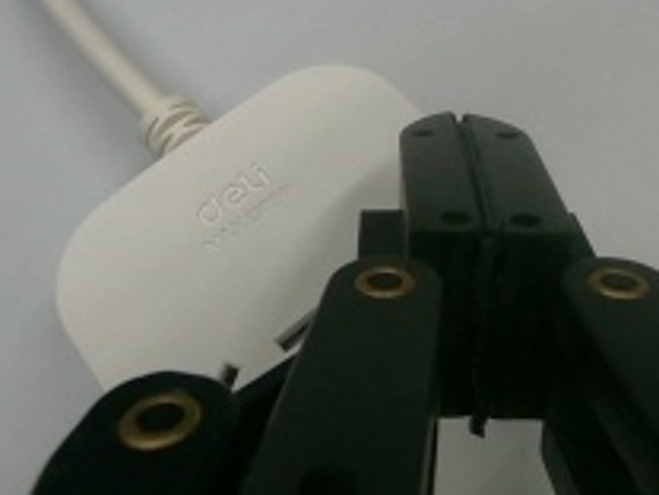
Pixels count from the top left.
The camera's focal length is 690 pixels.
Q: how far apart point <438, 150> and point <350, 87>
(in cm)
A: ~3.1 centimetres
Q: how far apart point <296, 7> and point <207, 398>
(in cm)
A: ~12.8 centimetres
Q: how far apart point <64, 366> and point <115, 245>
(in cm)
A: ~4.1 centimetres
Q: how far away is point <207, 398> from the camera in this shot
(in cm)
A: ~6.7 centimetres
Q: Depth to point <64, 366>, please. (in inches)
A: ~5.8 inches
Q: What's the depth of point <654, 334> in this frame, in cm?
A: ~6.7 centimetres
